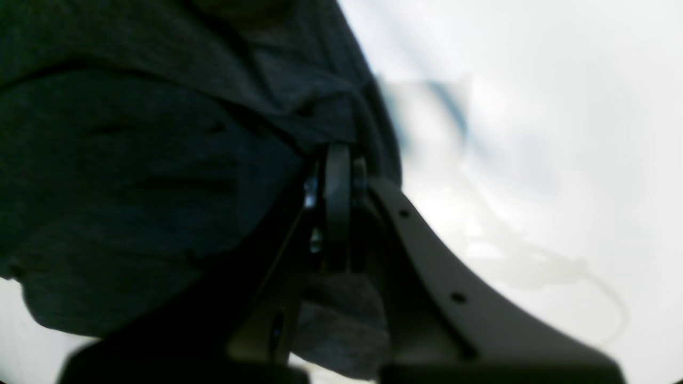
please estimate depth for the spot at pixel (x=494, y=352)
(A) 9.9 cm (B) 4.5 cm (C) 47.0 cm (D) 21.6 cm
(B)
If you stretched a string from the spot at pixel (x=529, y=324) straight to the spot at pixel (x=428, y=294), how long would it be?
1.8 cm
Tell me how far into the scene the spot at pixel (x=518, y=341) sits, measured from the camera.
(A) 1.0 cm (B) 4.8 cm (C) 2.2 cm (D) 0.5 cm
(B)
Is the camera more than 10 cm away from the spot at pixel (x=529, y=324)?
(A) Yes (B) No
(B)
